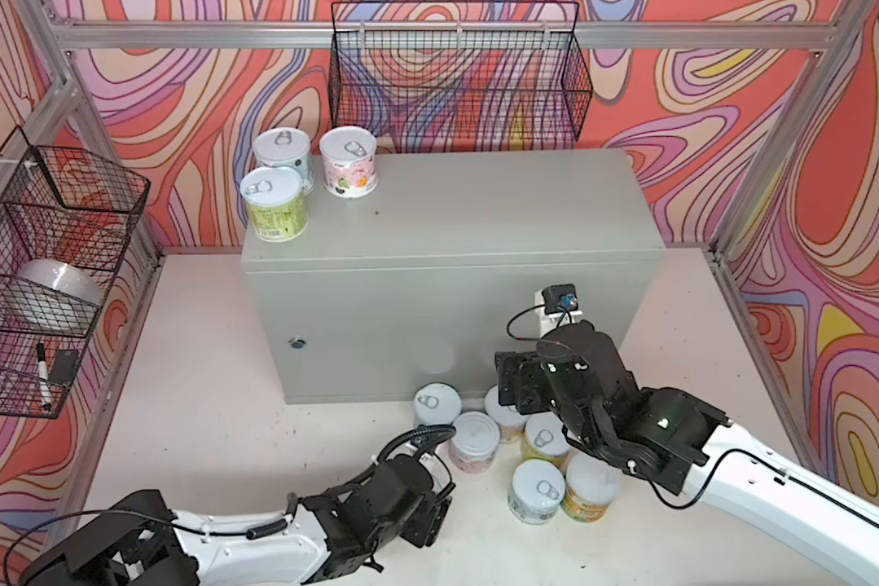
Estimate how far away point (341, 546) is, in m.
0.613
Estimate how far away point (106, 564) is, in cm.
48.0
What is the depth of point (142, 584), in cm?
43.4
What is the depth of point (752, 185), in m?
1.147
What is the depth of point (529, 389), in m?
0.676
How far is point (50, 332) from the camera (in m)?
0.771
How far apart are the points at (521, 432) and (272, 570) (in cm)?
46.7
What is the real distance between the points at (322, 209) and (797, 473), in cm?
62.5
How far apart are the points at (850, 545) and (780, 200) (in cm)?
84.0
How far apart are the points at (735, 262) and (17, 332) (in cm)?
129.4
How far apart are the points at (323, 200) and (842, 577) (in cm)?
68.6
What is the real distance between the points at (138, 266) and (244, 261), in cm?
60.6
